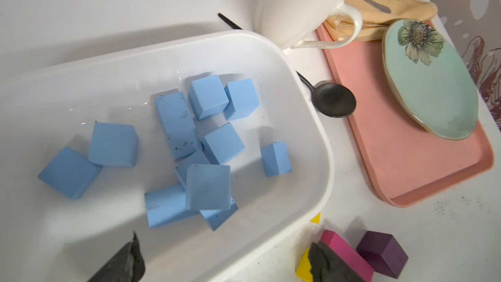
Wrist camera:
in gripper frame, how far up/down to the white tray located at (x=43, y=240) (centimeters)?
4.8 centimeters down
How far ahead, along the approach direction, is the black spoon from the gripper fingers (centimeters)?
~19.2 centimeters
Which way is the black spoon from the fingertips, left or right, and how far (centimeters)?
14.4 centimeters right
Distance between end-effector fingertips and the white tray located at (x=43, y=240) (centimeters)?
~15.2 centimeters
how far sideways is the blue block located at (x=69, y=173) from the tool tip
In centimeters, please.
12.4 centimeters left
